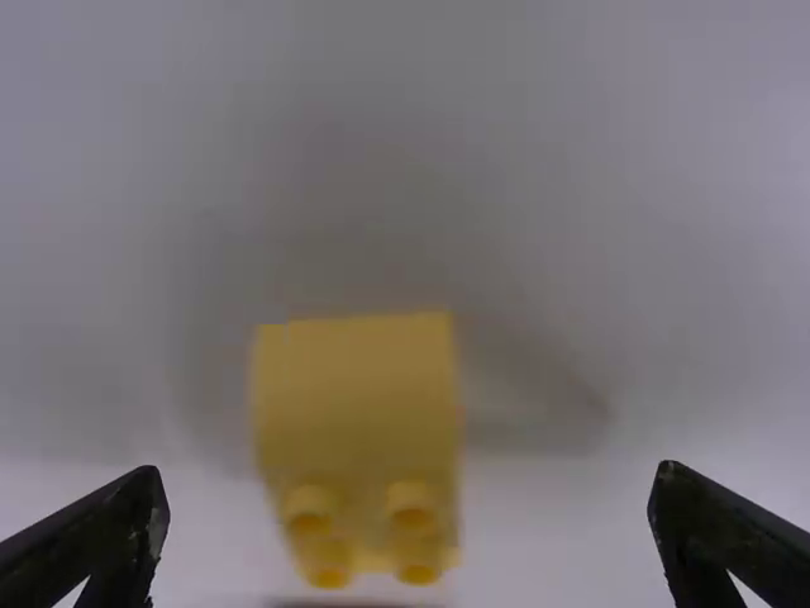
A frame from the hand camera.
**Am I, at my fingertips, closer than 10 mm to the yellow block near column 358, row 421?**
Nope

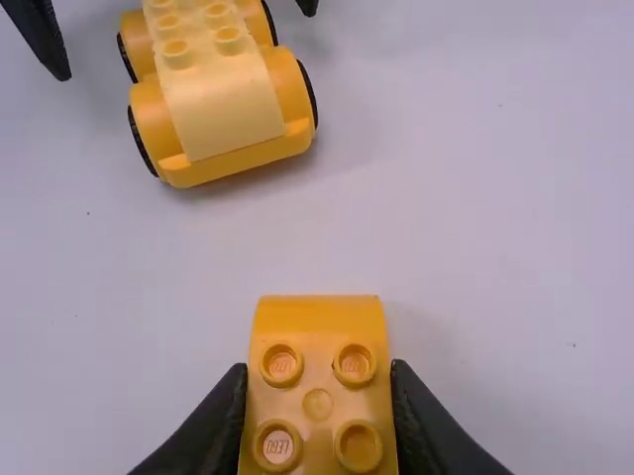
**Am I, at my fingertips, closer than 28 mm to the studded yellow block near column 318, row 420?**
Yep

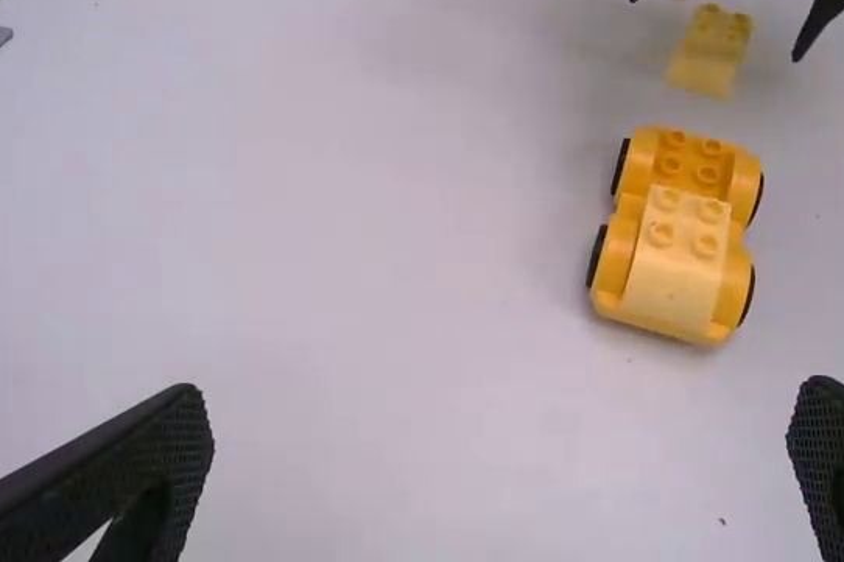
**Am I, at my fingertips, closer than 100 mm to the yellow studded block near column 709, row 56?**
Nope

